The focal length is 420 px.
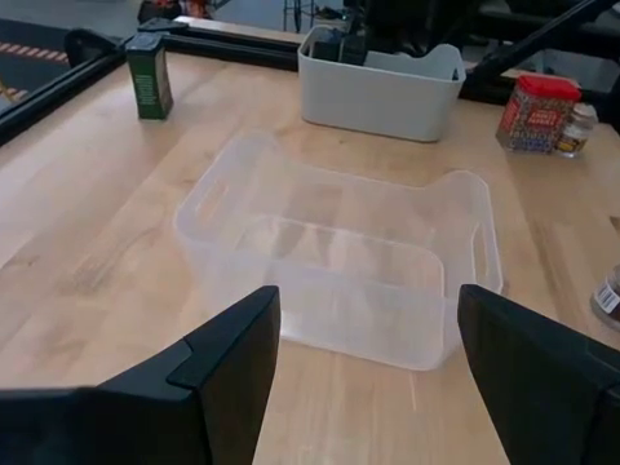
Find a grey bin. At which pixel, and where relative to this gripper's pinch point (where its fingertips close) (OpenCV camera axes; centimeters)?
(381,89), offset (6.7, -18.1, 36.2)

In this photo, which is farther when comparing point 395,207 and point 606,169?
point 606,169

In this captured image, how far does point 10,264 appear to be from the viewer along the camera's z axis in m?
0.319

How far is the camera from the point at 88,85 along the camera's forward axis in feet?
1.794

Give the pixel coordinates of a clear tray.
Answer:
(336, 246)

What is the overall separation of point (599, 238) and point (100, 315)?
446 millimetres

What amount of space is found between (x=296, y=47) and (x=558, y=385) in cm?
69.4

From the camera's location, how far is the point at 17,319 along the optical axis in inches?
11.20

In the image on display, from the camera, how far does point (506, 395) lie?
7.9 centimetres

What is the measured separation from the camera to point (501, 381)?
0.266 ft

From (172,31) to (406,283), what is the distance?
0.587 m

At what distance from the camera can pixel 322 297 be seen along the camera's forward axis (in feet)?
0.863

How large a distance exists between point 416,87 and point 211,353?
17.67 inches

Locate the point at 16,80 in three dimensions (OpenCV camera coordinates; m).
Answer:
(-1.638, -0.847, 2.386)

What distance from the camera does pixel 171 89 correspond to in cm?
56.5

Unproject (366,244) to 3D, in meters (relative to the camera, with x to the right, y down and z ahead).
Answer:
(0.050, 0.011, 0.366)

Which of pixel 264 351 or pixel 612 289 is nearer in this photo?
pixel 264 351

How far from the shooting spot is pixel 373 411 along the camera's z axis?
0.254 meters

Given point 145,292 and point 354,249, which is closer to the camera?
point 145,292
